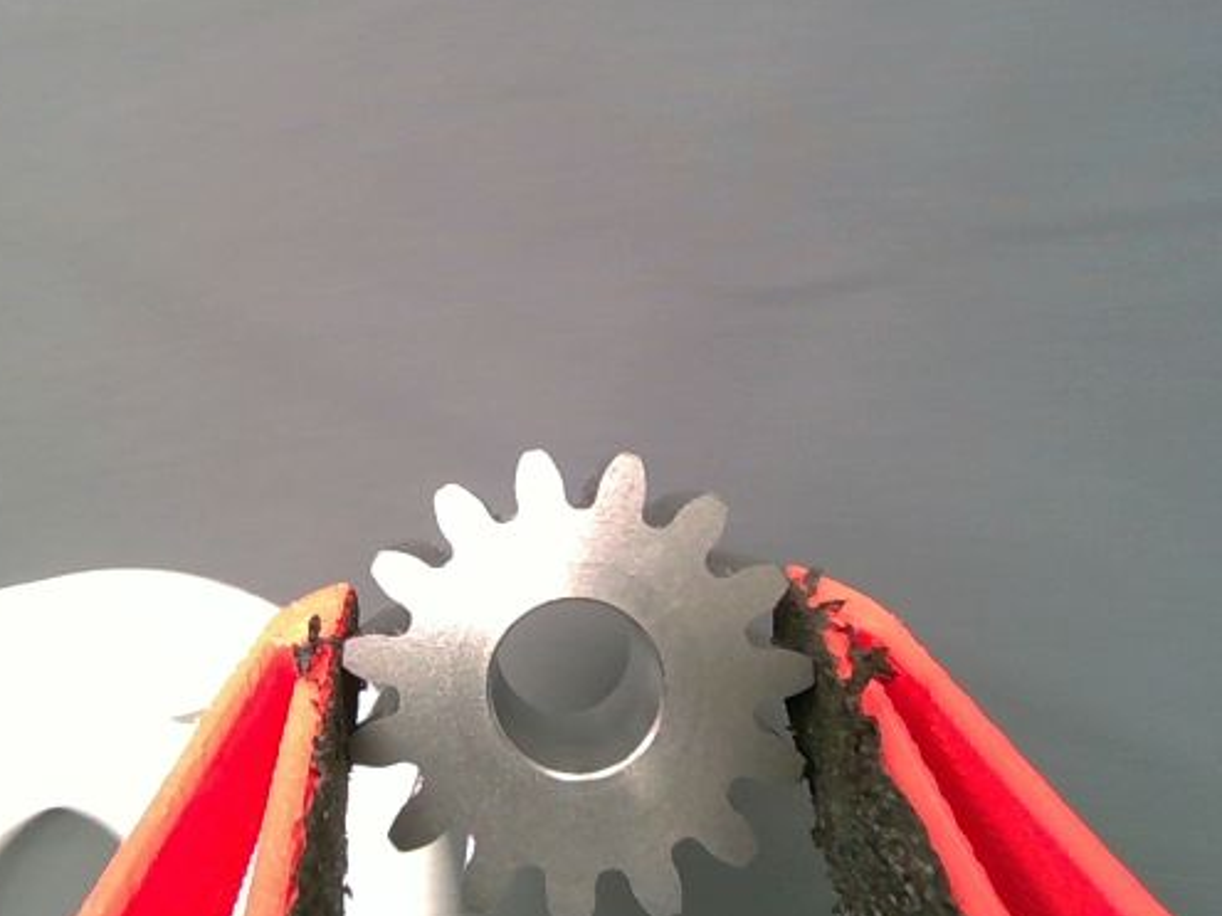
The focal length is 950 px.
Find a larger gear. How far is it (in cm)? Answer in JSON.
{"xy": [566, 811], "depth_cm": 7.9}
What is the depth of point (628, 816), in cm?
7.9
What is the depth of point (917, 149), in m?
0.212
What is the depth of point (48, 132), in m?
0.248
